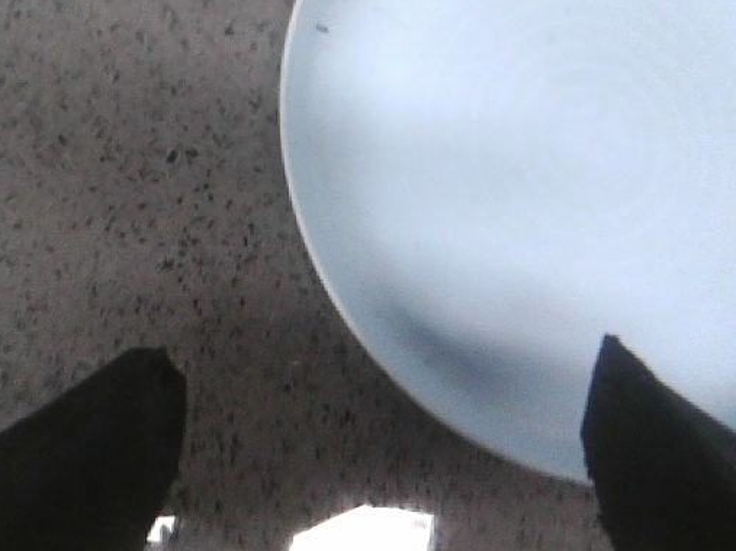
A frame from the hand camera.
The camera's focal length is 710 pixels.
From this vantage point, how far off is the plate seen at (575, 158)? (Use "skip" if it's out of view.) 21.1 cm.
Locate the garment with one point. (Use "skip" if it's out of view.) skip
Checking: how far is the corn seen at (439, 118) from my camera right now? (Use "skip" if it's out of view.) skip
